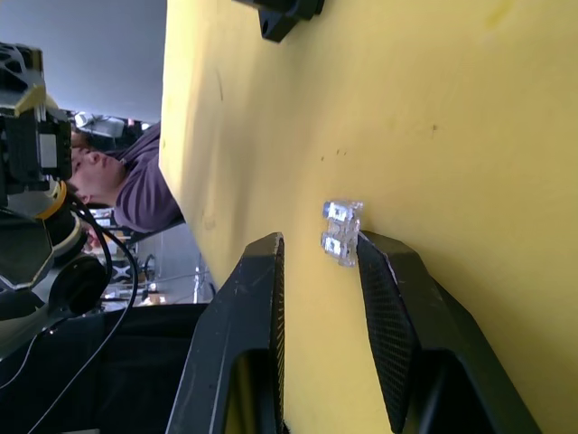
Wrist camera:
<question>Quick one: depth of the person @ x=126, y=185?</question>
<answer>roughly 1077 mm</answer>
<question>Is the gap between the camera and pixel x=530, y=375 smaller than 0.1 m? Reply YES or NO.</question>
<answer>YES</answer>
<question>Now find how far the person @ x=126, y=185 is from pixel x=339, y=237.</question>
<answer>roughly 1104 mm</answer>
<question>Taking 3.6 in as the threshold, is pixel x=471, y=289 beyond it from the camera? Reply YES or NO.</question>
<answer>NO</answer>
